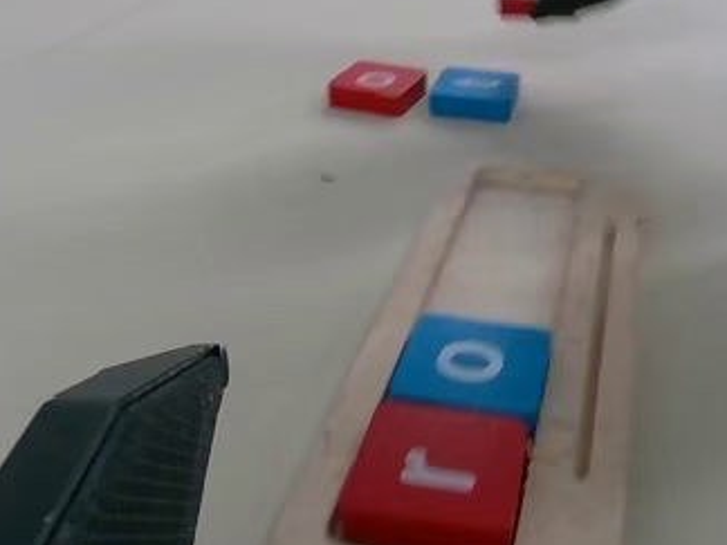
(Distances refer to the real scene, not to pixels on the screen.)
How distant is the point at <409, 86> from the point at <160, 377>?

About 25.7 cm apart.

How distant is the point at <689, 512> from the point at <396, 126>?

About 19.3 cm apart.

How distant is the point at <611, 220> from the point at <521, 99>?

About 11.2 cm apart.

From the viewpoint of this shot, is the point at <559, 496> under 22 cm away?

yes

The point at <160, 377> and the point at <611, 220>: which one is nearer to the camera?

The point at <160, 377> sits closer.

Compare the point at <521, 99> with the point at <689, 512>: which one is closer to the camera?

The nearer one is the point at <689, 512>.

